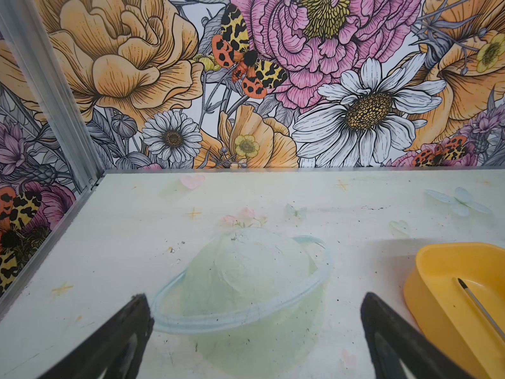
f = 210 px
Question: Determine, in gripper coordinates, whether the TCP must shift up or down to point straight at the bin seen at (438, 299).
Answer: down

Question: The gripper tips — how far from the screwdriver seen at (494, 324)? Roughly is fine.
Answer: roughly 15 inches

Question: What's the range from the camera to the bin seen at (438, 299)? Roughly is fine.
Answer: roughly 9 inches

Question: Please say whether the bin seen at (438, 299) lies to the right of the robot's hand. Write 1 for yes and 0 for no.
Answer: 1

